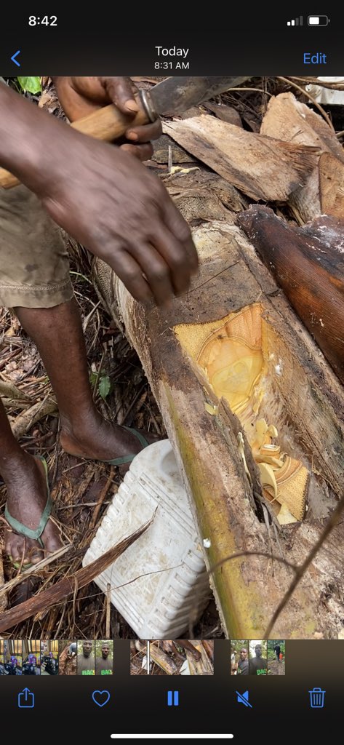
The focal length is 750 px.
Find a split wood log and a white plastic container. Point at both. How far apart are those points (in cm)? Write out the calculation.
Split wood log: pixel (246, 156), depth ≈ 164.1 cm
White plastic container: pixel (157, 553), depth ≈ 125.7 cm
Difference across the image ≈ 79.6 cm
Depth difference = 164.1 − 125.7 = 38.4 cm
Total distance = √(difference across the image² + depth difference²) = √(79.6² + 38.4²) = 88.4 cm
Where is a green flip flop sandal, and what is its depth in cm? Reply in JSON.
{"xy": [28, 530], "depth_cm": 147.1}
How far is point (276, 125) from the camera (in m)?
1.793
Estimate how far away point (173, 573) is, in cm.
122.8
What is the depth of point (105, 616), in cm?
135.0
